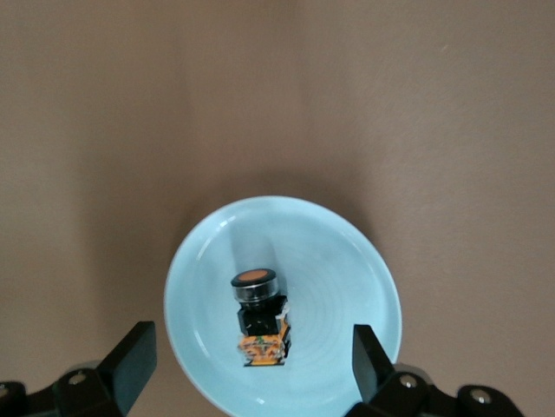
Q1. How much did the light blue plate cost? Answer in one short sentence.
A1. I can't tell the plate's price from the photo.

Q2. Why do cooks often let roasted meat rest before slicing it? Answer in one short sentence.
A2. Resting helps the meat keep more of its juices when it is cut.

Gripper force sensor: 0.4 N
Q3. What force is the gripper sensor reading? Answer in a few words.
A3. 0.4 N

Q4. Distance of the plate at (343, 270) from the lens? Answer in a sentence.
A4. The depth is 251 millimetres.

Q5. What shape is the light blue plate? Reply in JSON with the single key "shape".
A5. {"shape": "round"}

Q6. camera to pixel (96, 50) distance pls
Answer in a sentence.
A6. It's 285 millimetres away.

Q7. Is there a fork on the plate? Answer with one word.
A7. No

